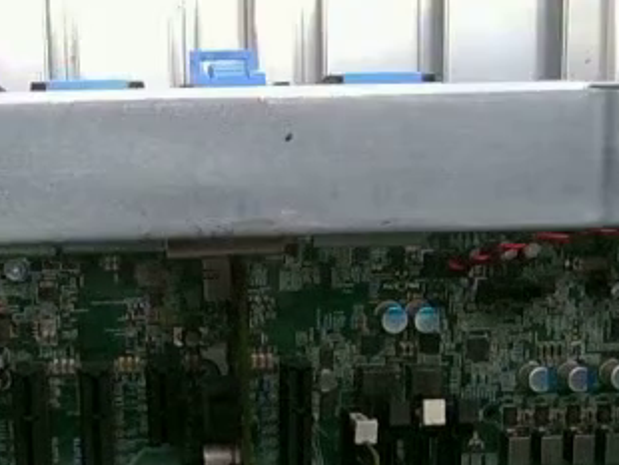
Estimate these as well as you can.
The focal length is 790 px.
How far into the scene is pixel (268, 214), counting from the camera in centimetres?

8.9 centimetres

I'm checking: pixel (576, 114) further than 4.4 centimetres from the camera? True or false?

True

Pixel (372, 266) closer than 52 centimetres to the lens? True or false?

True

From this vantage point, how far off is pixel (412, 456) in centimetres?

24.8 centimetres

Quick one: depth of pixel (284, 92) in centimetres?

8.9 centimetres

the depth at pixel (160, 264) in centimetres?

23.5 centimetres

